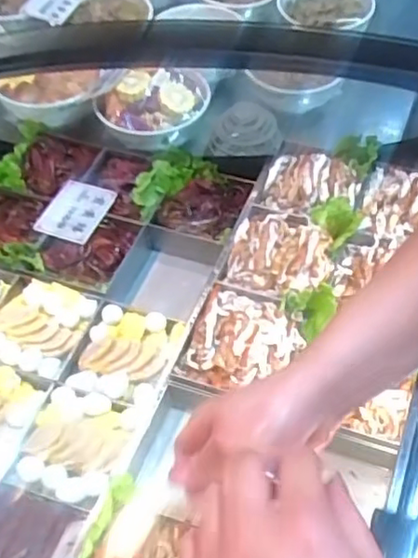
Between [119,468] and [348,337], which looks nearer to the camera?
[348,337]

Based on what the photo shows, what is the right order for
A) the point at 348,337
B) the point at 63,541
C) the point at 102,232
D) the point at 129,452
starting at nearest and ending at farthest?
1. the point at 348,337
2. the point at 63,541
3. the point at 129,452
4. the point at 102,232

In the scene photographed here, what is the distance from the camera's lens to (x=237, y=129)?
99.4cm

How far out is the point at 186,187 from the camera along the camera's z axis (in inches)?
36.37

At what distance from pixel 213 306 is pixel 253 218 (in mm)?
142

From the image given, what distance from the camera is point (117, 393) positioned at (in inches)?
29.31

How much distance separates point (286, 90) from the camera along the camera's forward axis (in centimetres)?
104.4

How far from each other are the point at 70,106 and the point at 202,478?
2.465 feet

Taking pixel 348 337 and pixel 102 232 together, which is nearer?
pixel 348 337

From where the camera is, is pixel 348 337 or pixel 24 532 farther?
pixel 24 532

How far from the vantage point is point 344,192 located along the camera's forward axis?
78.0 centimetres

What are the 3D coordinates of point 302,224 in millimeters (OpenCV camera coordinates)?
(116, -66, 768)

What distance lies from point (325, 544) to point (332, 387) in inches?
5.98

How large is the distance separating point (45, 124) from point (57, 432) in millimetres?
548

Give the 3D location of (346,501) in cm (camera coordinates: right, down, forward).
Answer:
(7.2, 11.5, 31.7)

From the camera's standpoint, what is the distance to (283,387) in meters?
0.415

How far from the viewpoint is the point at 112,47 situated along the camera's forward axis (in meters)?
0.848

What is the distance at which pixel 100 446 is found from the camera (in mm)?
699

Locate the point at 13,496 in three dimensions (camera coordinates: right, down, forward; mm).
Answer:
(-199, 227, 680)

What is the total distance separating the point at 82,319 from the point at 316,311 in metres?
0.312

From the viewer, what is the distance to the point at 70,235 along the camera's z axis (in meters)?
0.910

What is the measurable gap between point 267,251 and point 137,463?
0.271 meters

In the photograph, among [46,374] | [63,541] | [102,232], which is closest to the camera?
[63,541]
